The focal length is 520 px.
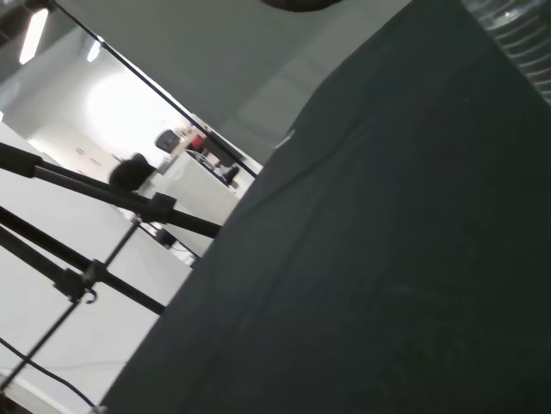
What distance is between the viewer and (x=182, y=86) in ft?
7.588

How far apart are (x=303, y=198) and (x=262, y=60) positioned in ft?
5.374

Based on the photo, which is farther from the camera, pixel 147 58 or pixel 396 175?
pixel 147 58

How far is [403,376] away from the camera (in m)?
0.191

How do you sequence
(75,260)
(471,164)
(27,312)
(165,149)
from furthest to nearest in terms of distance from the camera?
(165,149)
(27,312)
(75,260)
(471,164)

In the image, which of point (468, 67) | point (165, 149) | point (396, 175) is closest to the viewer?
point (396, 175)

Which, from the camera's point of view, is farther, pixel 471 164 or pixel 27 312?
pixel 27 312

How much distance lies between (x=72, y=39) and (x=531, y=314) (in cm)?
753.1

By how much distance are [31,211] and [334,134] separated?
70.68 inches

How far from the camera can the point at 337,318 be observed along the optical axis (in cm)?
25.8

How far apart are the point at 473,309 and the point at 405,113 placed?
235 millimetres

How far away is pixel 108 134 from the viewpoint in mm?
7004

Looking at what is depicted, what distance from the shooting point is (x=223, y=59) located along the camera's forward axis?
2.071 metres

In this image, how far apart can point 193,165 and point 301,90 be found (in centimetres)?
90.5

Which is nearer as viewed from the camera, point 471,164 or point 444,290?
point 444,290

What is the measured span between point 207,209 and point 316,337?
2.412 meters

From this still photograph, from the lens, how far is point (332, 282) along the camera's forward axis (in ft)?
0.953

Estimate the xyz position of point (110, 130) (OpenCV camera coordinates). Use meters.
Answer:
(-2.213, -1.023, 6.996)

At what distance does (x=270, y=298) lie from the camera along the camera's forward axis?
1.142 ft

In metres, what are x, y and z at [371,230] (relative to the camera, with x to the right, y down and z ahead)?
(0.053, 0.013, 0.297)

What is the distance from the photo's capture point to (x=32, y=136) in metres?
6.952

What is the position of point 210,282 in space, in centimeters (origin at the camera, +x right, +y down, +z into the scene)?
(-6.4, 7.1, 50.1)

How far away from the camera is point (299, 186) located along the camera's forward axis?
49.1cm
